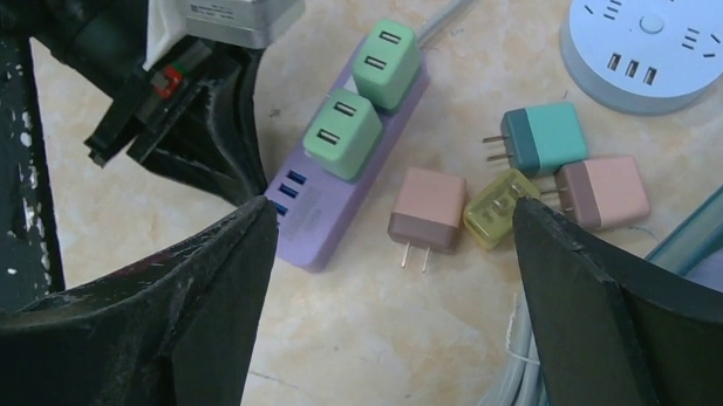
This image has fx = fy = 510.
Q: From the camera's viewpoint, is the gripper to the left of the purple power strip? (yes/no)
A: no
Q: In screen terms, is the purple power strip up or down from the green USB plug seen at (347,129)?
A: down
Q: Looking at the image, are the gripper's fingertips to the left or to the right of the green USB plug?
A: right
